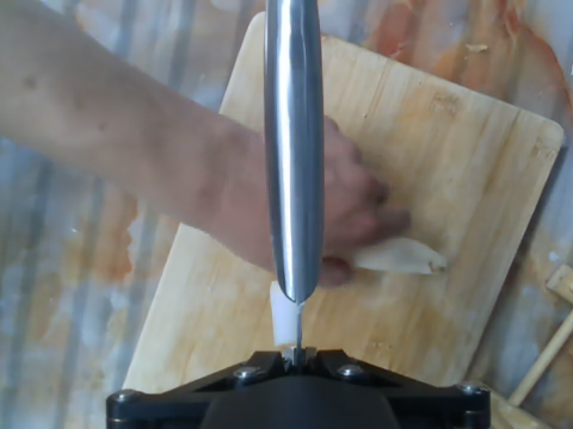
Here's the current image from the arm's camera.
Point (x=149, y=243) lies at roughly 40.2 centimeters from the camera.
Taking depth into account, point (x=166, y=372) and point (x=383, y=255) are 17.8 centimeters apart.
A string stretched from point (x=546, y=159) to point (x=100, y=404) would measure 37.3 centimeters.
The z-distance from the camera to point (x=383, y=255) is 35.7 centimeters.
A straight line from point (x=564, y=235) to point (x=149, y=243) would be 31.1 centimeters long.
The depth of point (x=100, y=404) is 41.3 centimeters.
The distance from the camera to point (x=546, y=159) is 37.7 centimeters.
